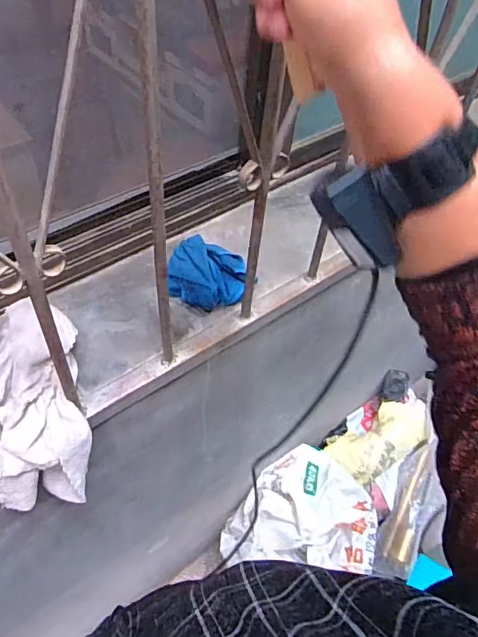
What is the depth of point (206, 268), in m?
0.64
